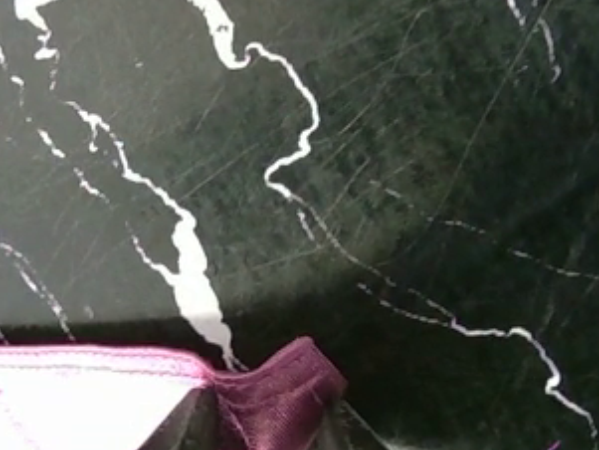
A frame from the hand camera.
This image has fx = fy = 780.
The camera's distance to point x=54, y=116 is greater than its distance to point x=184, y=425 by 0.05 metres.
Measured from the camera, point x=584, y=333 is 0.12 metres away.
Point x=18, y=403 sits 0.20 metres from the camera.
Point x=476, y=323 has a depth from the camera of 0.13 metres.
Going straight from point x=538, y=239 to point x=18, y=403 covers 0.14 metres.
The depth of point x=506, y=315 is 0.13 metres.
Point x=506, y=315 lies at a distance from point x=184, y=425 of about 0.06 metres.
